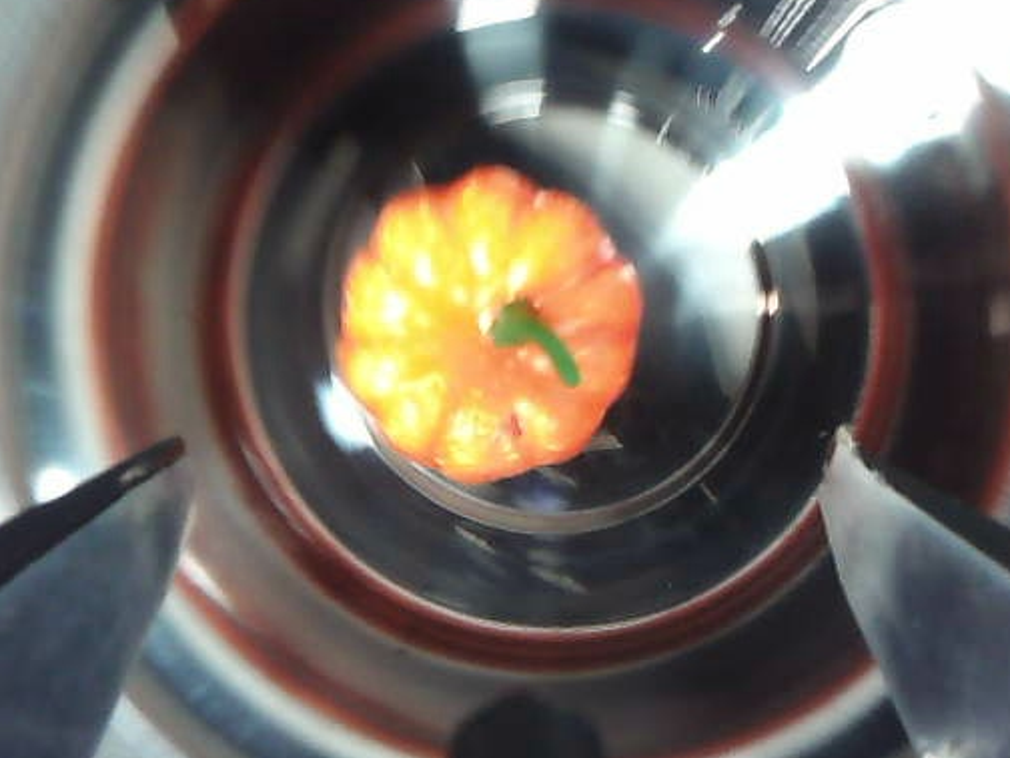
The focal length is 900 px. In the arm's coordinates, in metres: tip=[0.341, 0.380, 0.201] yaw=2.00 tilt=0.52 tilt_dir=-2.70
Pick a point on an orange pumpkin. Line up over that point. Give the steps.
Orange pumpkin: at (485, 323)
Where the gripper would land: (508, 448)
Offset right in the picture ≈ -0.005 m
Offset up in the picture ≈ 0.028 m
Picture right, in the arm's axes = (cos(yaw), sin(yaw)) = (cos(2.00), sin(2.00)) = (-0.416, 0.909)
Picture up, in the arm's axes = (-sin(yaw), cos(yaw)) = (-0.909, -0.416)
Move = offset right · picture right + offset up · picture up = -0.005 · (-0.416, 0.909) + 0.028 · (-0.909, -0.416) = (-0.023, -0.016) m
New position = tip + move = (0.341, 0.380) + (-0.023, -0.016) = (0.318, 0.364) m
Length of the move = √((-0.023)² + (-0.016)²) = 0.028 m
Lined up before moving (within 0.02 m)? 0.028 ≥ 0.02, so no
